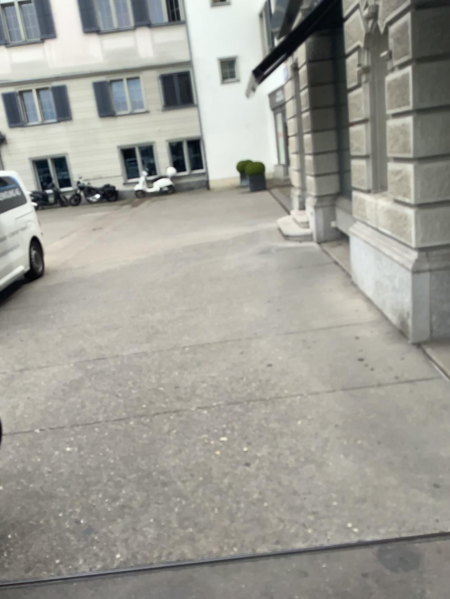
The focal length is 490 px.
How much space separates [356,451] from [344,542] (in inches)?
25.5

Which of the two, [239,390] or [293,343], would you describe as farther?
[293,343]

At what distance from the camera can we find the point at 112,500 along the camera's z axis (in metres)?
2.56

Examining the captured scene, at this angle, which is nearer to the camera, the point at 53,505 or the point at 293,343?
the point at 53,505

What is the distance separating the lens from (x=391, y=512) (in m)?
2.19

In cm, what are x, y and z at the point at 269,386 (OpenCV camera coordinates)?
(33, 67, 352)

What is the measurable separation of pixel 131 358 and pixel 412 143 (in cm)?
288

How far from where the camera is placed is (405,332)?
388cm

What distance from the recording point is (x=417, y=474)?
2396 millimetres

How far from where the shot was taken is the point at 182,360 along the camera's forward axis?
4199 millimetres

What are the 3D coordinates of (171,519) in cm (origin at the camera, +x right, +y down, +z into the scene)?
(-26, 110, 237)

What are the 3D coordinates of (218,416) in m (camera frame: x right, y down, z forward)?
(-0.04, 0.81, 3.21)

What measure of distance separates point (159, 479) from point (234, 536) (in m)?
0.62

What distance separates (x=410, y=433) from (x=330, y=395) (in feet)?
2.09

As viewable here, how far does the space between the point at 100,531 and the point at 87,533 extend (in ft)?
0.22

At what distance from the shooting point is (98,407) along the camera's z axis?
11.8 feet

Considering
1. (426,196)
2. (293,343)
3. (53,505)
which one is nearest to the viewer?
(53,505)

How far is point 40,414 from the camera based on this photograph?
361 centimetres

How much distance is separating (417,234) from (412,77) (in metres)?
1.06

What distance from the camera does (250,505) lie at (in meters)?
2.38

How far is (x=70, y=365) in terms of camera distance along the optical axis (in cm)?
447

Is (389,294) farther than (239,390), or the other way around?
(389,294)

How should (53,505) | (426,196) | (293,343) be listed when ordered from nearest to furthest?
(53,505) < (426,196) < (293,343)
